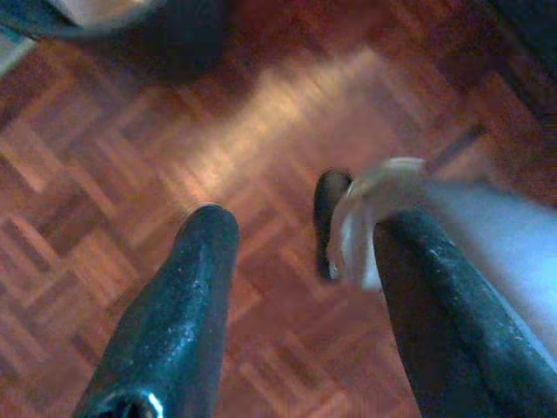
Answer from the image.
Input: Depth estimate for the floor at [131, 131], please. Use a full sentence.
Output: The range from the camera to the floor at [131, 131] is 0.626 meters.
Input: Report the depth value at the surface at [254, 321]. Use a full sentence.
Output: The surface at [254, 321] appears at a camera distance of 0.647 meters.
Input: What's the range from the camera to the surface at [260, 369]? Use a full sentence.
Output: The camera sees the surface at [260, 369] at a depth of 0.654 meters.
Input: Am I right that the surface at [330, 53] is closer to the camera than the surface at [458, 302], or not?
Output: No
